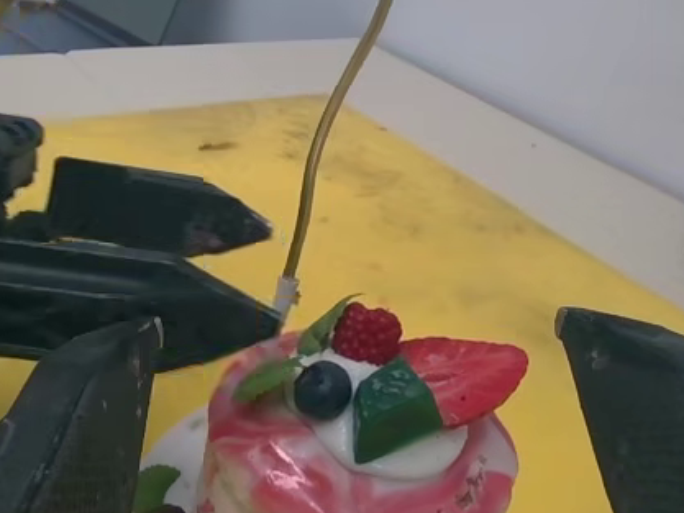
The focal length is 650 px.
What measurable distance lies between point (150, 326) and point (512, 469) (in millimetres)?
109

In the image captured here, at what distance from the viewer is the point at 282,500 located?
149mm

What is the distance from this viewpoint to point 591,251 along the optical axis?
48.0 cm

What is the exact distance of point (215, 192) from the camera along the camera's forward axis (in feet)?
0.676

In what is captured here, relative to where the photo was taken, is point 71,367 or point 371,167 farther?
point 371,167

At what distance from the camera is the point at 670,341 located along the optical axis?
0.265 ft

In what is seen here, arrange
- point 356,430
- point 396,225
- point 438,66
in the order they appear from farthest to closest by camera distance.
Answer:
1. point 438,66
2. point 396,225
3. point 356,430

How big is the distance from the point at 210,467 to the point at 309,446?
0.034m

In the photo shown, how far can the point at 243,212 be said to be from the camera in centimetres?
20.9

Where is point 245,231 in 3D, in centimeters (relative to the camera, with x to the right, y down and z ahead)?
(-3.2, -0.8, 21.1)

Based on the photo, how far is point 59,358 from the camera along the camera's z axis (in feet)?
0.257

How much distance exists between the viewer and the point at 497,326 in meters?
0.343

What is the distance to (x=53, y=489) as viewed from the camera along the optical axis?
6.1 cm

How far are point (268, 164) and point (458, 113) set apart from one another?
30.2 cm

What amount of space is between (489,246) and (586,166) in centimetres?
26.7

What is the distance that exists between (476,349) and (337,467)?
0.049 m

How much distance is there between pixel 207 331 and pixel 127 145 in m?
0.320

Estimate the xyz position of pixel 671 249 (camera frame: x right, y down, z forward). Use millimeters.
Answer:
(252, -5, 509)

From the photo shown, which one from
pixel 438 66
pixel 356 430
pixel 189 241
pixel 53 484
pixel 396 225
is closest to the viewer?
pixel 53 484

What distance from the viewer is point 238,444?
0.518ft

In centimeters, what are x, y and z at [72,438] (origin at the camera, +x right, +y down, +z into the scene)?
(-2.8, 1.9, 6.6)

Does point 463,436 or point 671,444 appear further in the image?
point 463,436

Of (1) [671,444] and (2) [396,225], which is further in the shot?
(2) [396,225]
